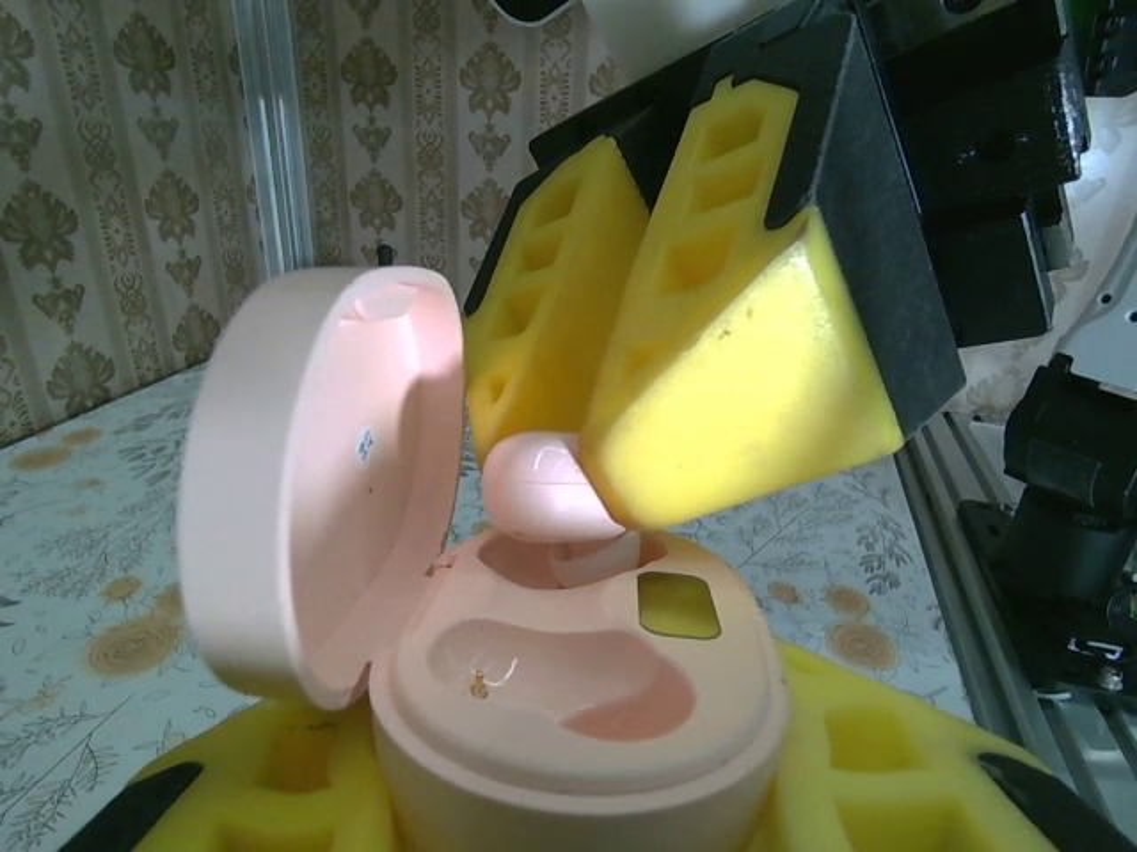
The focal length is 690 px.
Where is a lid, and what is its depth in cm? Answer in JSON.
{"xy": [322, 465], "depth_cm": 6.4}
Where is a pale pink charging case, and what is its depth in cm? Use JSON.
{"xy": [546, 719], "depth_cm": 5.5}
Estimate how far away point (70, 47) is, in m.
0.57
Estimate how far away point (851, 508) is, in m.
0.54
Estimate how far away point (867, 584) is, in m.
0.45
